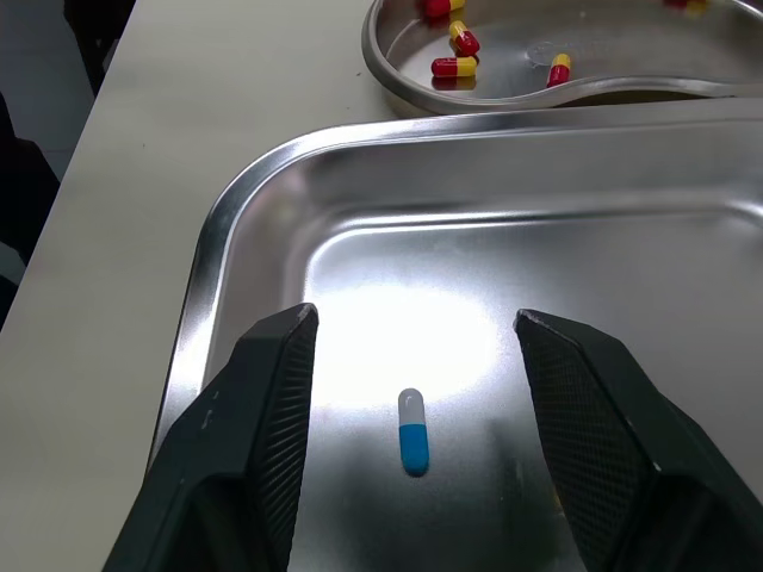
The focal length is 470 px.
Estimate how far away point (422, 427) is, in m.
0.127
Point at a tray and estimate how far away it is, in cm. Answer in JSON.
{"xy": [613, 219], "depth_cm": 16.2}
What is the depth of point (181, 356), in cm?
12.4
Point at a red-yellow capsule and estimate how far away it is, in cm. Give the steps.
Location: (444, 66)
Opposite edges: (432, 67), (476, 67)
Size in pixels = 476 - 432 = 44 px
Real size ≈ 1.8 cm
Depth = focal length * real size / size in pixels = 470 * 1.8 / 44 = 19.2 cm
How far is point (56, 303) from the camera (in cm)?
16.7
